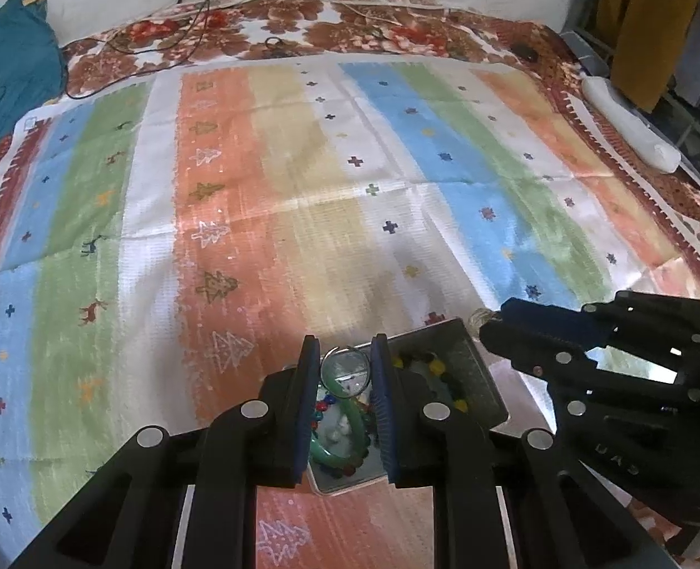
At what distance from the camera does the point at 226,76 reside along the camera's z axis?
51.3cm

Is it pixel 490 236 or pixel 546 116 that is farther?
pixel 546 116

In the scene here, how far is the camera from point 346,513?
0.217 metres

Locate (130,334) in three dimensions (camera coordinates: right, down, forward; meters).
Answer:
(-0.200, 0.049, 0.265)

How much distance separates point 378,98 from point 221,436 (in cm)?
58.4

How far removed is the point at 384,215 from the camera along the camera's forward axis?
1.242 feet

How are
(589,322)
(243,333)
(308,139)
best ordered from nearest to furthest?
1. (589,322)
2. (243,333)
3. (308,139)

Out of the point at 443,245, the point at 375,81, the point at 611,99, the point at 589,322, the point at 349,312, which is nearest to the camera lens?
the point at 589,322

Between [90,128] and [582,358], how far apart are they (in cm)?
67.0

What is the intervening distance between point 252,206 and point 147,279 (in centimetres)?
14.2

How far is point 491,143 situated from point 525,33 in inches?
28.02

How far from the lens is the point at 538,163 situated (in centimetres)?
50.2

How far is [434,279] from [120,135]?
494 millimetres

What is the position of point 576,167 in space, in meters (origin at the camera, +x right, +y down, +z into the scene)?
(0.439, -0.217, 0.528)

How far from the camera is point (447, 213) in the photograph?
0.393 metres

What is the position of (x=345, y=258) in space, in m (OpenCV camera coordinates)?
(-0.005, -0.026, 0.345)

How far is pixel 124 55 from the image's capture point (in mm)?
531

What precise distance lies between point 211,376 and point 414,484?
23.6 centimetres

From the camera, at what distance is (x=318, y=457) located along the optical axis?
22.3cm

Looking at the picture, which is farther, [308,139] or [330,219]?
[308,139]

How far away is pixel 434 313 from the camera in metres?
0.324

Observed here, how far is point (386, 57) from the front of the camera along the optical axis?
25.46 inches

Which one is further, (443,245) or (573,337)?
(443,245)
